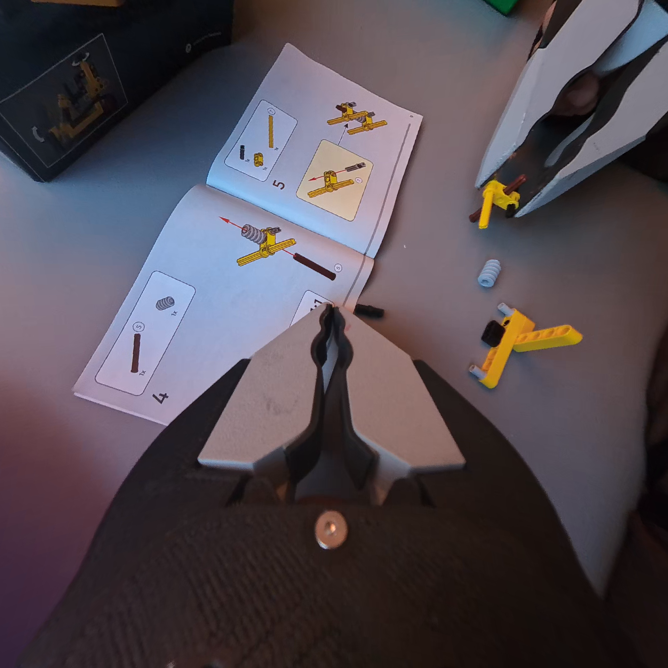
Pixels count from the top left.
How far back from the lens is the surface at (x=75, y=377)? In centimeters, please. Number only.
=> 12.1
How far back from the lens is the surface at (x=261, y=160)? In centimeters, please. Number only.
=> 16.1
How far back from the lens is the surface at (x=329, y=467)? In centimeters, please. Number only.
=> 13.9
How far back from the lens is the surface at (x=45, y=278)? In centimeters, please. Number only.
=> 12.6
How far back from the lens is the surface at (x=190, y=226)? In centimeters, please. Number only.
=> 14.5
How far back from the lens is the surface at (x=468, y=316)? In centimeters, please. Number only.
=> 17.7
